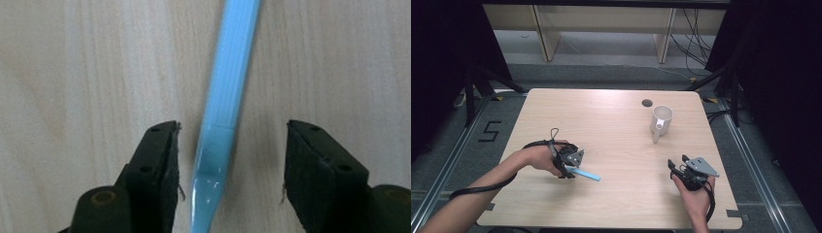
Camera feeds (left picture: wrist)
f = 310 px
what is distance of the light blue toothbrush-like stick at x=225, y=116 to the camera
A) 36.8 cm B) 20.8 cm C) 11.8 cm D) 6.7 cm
C

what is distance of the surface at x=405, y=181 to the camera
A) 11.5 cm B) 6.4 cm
A

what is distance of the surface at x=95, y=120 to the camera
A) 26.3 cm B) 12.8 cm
B

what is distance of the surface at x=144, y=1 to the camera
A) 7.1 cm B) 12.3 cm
B

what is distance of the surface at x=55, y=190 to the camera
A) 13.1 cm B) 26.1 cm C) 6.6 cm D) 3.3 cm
A

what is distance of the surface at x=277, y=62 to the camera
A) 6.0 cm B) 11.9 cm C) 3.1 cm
B

